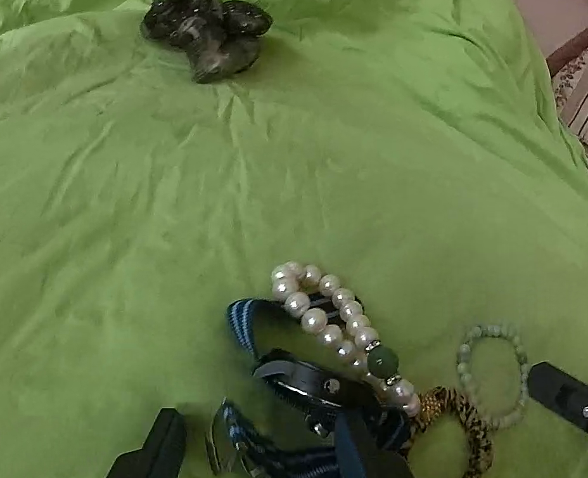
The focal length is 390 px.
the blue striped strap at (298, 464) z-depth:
0.113 meters
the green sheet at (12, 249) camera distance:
0.128 meters
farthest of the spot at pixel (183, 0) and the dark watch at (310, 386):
the spot at pixel (183, 0)
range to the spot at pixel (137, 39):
0.277 meters
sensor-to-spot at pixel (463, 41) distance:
0.374 meters
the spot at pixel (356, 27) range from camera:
0.382 meters
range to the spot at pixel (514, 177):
0.339 meters
